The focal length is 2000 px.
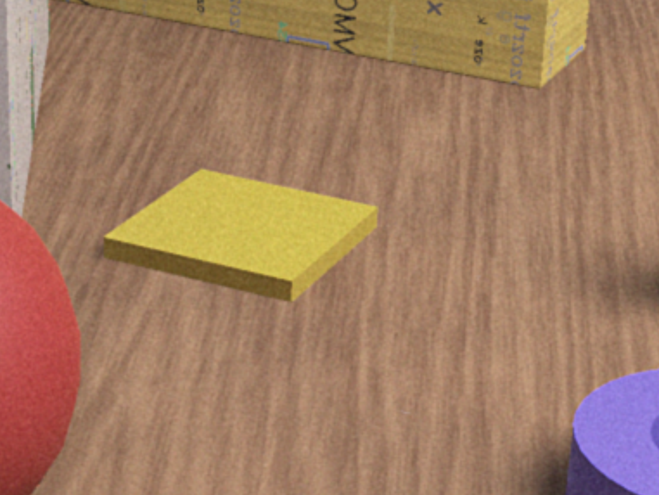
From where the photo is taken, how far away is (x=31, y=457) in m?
0.37

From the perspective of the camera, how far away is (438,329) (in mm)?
492

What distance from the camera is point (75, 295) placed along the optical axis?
501 mm

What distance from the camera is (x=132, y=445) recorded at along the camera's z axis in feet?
1.42

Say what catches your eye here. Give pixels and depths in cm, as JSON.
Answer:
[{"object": "tile", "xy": [243, 234], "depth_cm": 52.5}]
